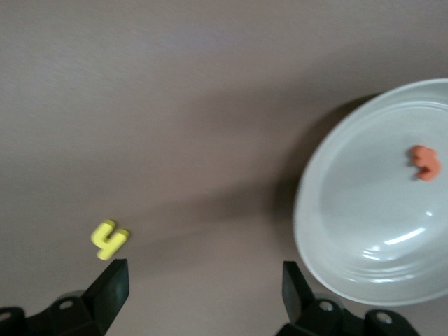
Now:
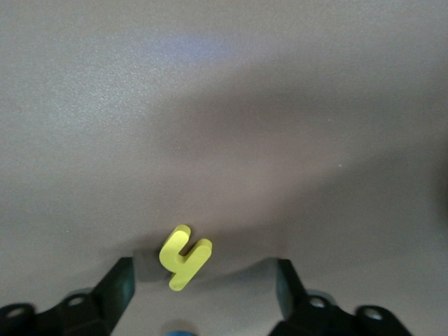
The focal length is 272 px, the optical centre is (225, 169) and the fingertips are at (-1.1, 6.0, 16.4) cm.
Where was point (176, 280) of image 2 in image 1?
[103, 253]
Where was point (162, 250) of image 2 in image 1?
[92, 234]
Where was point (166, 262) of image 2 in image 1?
[96, 242]
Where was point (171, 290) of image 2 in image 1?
[101, 259]
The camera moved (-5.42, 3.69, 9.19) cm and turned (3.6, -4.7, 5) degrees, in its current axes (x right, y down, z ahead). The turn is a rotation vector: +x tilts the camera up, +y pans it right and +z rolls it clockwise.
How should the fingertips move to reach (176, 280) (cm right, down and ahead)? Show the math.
In image 1: (103, 253)
Lens distortion: small
Without the rotation = (103, 253) rotated by (-3.6, 4.7, -5) degrees = (135, 278)
Disparity in x = 135 − 176 = -41 px
Pixels from centre = 135 − 225 = -90 px
Depth = (focal length × move right − pixels from centre × move ahead) ÷ disparity = (272 × (-5.42) − (-90) × 9.19) ÷ (-41) = (-1474.24 − (-827.1)) ÷ (-41) = -647.14 ÷ (-41) = 15.8 cm
Right of the camera = (x − centre x) × depth ÷ focal length = (176 − 225) × 15.8 ÷ 272 = -2.8 cm
Down from the camera = (y − centre y) × depth ÷ focal length = (280 − 169) × 15.8 ÷ 272 = 6.4 cm
Offset = (right, down, depth) − fingertips = (-2.8, 6.4, 15.8) − (-1.1, 6.0, 16.4) = (-1.7, 0.4, -0.6) cm
Between the fingers? yes
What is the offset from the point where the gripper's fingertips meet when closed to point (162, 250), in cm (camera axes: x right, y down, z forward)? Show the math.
In image 1: (92, 234)
Lens distortion: small
Without the rotation = (92, 234) rotated by (-3.6, 4.7, -5) degrees = (123, 260)
Disparity in x = 123 − 162 = -39 px
Pixels from centre = 123 − 225 = -102 px
Depth = (focal length × move right − pixels from centre × move ahead) ÷ disparity = (272 × (-5.42) − (-102) × 9.19) ÷ (-39) = (-1474.24 − (-937.38)) ÷ (-39) = -536.86 ÷ (-39) = 13.8 cm
Right of the camera = (x − centre x) × depth ÷ focal length = (162 − 225) × 13.8 ÷ 272 = -3.2 cm
Down from the camera = (y − centre y) × depth ÷ focal length = (250 − 169) × 13.8 ÷ 272 = 4.1 cm
Offset = (right, down, depth) − fingertips = (-3.2, 4.1, 13.8) − (-1.1, 6.0, 16.4) = (-2.1, -1.9, -2.6) cm
Between the fingers? no
